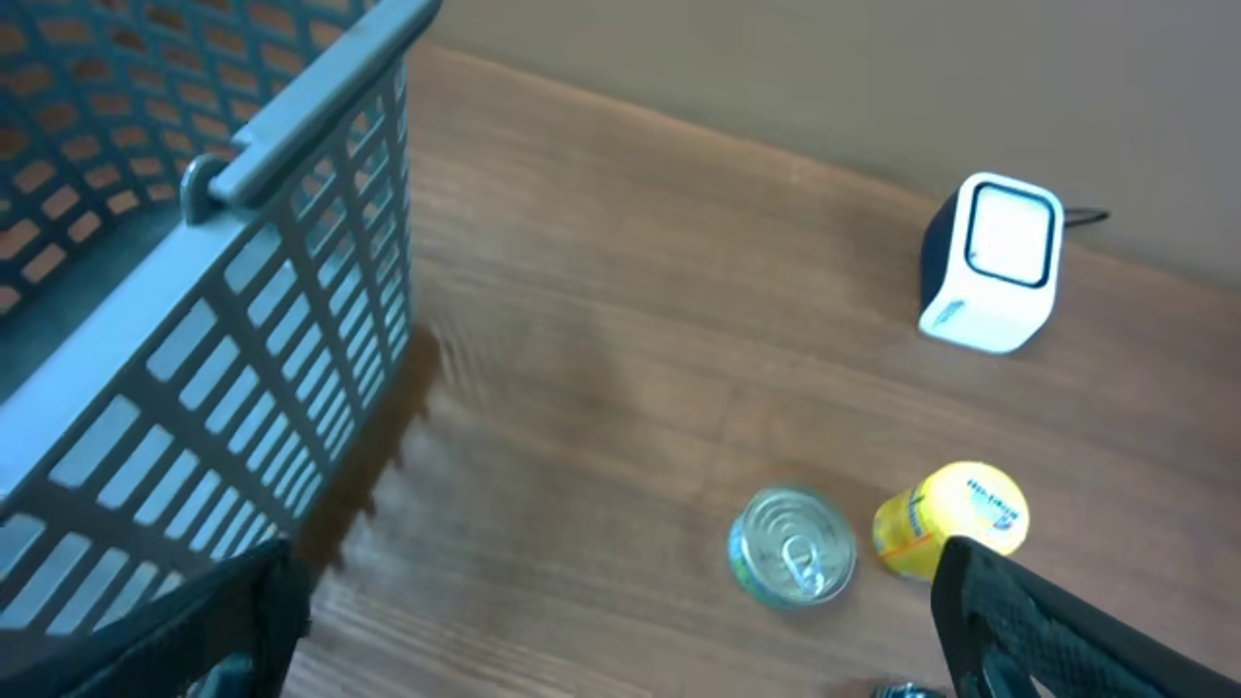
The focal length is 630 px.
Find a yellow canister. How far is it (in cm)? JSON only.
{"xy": [966, 503], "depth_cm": 36.1}
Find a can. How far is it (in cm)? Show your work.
Pixel: (790, 539)
Opposite edges: (730, 548), (856, 548)
Size in pixels = 856 - 730 = 126 px
True size ≈ 8.0 cm
Distance = focal length * true size / size in pixels = 630 * 8.0 / 126 = 40.0 cm
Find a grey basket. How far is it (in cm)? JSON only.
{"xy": [204, 330], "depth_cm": 19.9}
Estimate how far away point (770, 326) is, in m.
0.52
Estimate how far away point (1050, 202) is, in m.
0.51
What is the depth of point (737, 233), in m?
0.57
